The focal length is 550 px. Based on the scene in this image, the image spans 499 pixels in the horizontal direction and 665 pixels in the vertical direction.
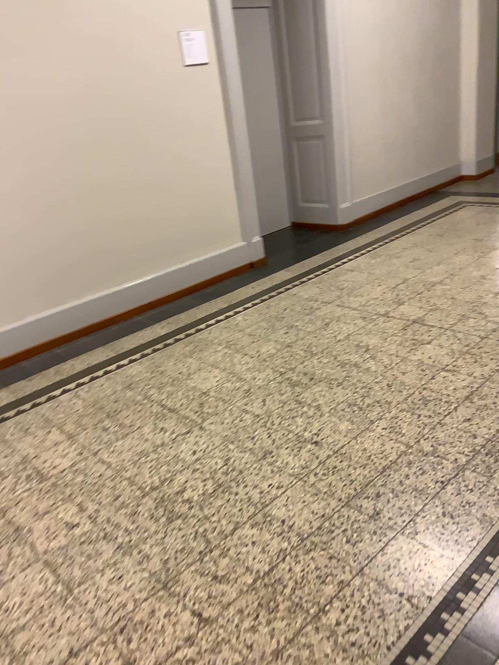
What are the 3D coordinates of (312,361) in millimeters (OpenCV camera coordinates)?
(328, 185, 2852)

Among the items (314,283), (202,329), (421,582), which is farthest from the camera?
(314,283)

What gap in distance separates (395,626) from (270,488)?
66cm

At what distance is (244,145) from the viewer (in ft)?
14.1

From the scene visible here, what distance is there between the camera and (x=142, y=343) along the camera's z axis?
3.33 metres

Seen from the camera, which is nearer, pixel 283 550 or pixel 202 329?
pixel 283 550

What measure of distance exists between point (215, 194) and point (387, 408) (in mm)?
2448

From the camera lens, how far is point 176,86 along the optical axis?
3.77 m

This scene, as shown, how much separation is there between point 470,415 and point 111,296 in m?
2.42

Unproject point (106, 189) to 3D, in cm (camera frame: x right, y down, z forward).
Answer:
(-92, -88, 357)

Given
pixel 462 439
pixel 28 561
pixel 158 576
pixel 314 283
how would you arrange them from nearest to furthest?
pixel 158 576, pixel 28 561, pixel 462 439, pixel 314 283

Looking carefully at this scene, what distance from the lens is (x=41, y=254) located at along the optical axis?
3.36 metres

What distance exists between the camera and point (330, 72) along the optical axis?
4770 millimetres

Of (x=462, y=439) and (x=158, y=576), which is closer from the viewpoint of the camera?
(x=158, y=576)

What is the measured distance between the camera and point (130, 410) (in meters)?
2.61

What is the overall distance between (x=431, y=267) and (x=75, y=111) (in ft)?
8.42

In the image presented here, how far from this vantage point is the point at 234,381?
2.75 meters

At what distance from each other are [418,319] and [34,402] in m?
2.12

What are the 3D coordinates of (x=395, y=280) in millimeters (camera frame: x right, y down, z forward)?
(1001, -305, 3771)

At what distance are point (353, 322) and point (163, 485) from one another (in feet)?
5.30

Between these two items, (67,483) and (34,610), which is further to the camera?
(67,483)

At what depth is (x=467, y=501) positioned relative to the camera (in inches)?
70.4

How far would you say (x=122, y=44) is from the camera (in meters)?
3.44
